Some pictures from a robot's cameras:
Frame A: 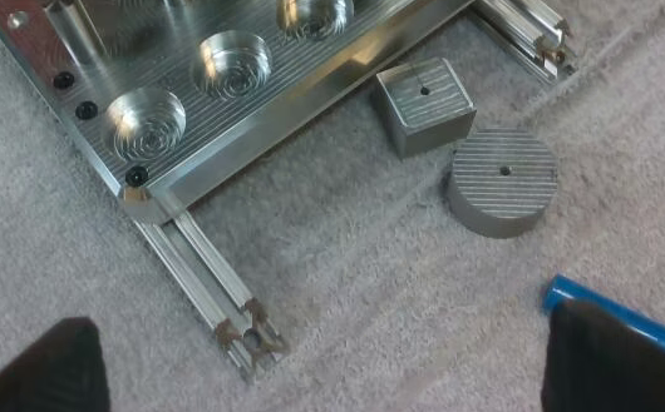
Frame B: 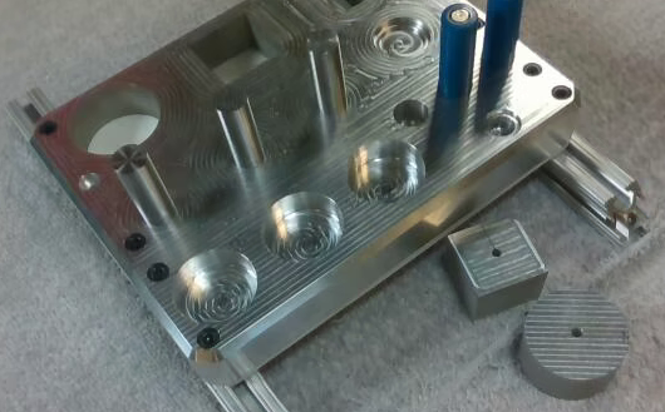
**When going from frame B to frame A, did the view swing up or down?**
Down

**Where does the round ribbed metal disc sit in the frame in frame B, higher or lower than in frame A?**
Lower

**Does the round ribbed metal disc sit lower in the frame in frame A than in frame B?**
No

